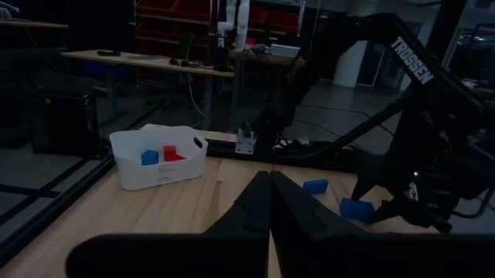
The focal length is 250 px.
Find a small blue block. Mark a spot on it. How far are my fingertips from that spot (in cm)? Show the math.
Where the fingertips would meet: pixel (272, 184), depth ~ 11.0 cm
Small blue block: pixel (356, 209), depth ~ 51.1 cm
Ahead = object depth - fingertip depth = 51.1 - 11.0 = 40.1 cm
Right of the fingertips ~ 21.1 cm
Down from the fingertips ~ 12.2 cm
Straight-line distance = sqrt(ahead**2 + right**2 + down**2) = sqrt(40.1**2 + 21.1**2 + 12.2**2) = 46.9 cm
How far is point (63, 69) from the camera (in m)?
3.07
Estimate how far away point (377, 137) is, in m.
3.51
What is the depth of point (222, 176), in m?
0.61
